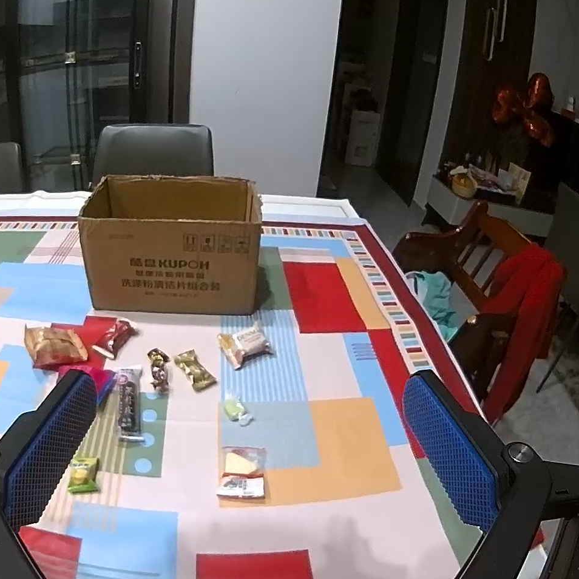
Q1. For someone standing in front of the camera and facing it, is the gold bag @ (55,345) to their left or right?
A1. Right

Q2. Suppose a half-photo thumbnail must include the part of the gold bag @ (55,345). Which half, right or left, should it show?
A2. Left

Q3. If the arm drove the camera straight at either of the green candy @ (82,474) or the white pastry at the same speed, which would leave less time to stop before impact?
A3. The green candy

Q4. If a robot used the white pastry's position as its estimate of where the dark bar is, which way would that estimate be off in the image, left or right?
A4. Right

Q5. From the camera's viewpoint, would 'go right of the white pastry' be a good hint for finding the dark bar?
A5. No

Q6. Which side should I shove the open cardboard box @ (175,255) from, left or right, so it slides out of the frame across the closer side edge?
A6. Right

